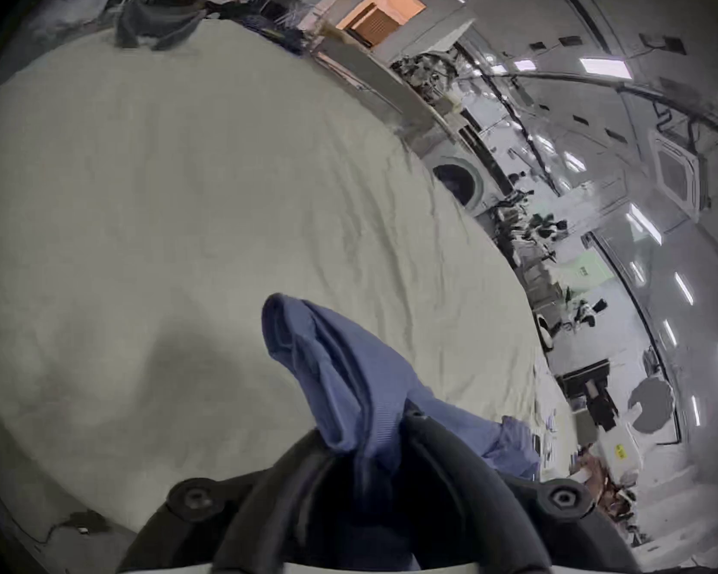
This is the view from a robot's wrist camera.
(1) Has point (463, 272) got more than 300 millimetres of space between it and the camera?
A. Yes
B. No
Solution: A
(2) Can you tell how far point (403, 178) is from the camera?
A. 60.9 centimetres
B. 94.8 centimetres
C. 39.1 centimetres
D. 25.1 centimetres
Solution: A
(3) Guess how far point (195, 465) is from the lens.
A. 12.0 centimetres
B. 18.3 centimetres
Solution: A
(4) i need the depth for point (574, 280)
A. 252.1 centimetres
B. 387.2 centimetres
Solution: B
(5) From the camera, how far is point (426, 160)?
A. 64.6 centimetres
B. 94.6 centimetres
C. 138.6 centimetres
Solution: C
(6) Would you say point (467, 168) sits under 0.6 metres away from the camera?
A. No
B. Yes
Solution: A
